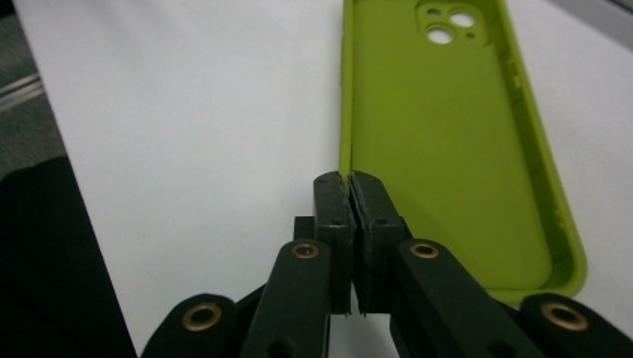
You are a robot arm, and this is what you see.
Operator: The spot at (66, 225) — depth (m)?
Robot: Estimated at 0.139 meters.
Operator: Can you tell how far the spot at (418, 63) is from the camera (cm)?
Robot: That's 15.6 centimeters.
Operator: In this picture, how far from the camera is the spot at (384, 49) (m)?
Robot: 0.160 meters.
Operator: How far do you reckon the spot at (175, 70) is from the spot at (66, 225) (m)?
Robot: Roughly 0.085 meters in a straight line.
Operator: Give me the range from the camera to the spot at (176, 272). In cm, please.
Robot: Looks like 11.5 centimeters.
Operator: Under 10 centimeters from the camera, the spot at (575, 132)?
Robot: No.
